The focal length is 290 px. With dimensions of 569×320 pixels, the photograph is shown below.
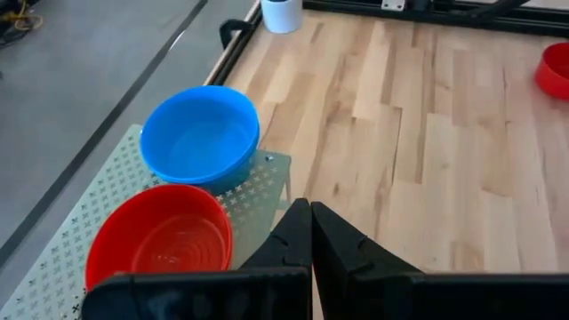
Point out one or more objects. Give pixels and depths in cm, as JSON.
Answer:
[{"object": "blue bowl", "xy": [200, 138], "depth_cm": 33.4}, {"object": "red bowl", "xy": [160, 242], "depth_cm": 27.3}]

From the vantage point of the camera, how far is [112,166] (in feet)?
1.13

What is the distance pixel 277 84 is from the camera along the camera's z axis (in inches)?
23.71

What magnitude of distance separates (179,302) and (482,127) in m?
0.60

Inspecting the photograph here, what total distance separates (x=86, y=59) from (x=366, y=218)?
2.50 metres

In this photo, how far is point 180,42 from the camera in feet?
7.10

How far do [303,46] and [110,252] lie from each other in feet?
1.87

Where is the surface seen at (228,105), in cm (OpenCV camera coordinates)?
(-6.5, -6.5, 32.4)

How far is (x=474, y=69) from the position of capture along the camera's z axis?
0.58 m

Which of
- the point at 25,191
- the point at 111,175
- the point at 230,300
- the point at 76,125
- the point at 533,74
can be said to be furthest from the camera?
the point at 76,125

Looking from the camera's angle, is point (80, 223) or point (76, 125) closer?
point (80, 223)

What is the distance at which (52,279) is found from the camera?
27.6 centimetres

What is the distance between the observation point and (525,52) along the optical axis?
23.55 inches

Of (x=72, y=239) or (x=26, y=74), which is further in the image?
(x=26, y=74)

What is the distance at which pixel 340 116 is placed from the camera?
0.55 meters

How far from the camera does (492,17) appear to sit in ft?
2.06

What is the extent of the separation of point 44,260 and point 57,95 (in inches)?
86.32

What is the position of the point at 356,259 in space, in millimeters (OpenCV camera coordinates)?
(16, 21, 64)
